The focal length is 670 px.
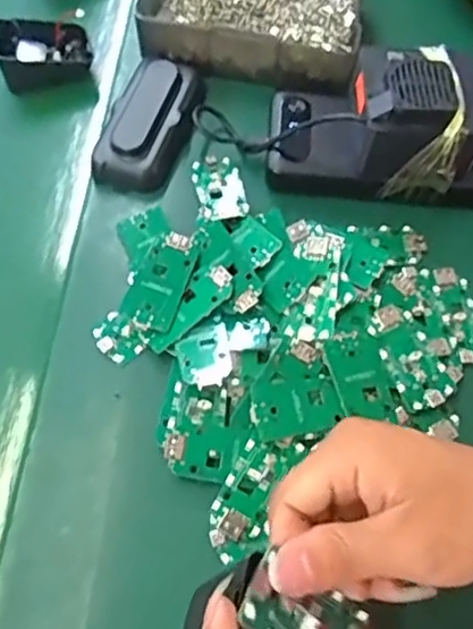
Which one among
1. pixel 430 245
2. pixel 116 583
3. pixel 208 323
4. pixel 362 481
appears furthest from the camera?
pixel 430 245

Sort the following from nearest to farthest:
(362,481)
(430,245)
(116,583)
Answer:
(362,481) < (116,583) < (430,245)

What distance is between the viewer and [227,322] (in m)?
0.405

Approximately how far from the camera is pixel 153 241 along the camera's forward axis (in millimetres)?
424

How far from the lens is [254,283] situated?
40.9cm

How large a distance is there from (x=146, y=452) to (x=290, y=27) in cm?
32.8

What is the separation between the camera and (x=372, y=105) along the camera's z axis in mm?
400

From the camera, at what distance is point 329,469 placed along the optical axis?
0.278 m

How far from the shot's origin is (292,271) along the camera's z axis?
1.350 feet

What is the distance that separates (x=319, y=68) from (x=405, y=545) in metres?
0.336

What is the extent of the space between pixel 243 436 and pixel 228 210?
0.489ft

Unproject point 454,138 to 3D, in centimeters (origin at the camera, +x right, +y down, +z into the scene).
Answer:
(13.3, -10.7, 40.3)

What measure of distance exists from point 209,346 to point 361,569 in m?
0.169

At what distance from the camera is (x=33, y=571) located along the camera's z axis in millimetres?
357

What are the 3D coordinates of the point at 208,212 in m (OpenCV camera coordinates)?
(-0.018, -0.066, 0.436)

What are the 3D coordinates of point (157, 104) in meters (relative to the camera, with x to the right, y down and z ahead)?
(-0.054, -0.145, 0.465)

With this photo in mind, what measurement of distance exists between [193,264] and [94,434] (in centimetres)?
11.6

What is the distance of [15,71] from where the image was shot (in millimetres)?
490

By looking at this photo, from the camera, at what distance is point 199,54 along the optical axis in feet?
1.603

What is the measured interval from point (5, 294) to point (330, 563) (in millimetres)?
911

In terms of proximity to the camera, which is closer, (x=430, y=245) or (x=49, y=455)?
(x=49, y=455)

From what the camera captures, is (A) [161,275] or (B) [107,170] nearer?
(A) [161,275]

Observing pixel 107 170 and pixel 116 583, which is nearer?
pixel 116 583
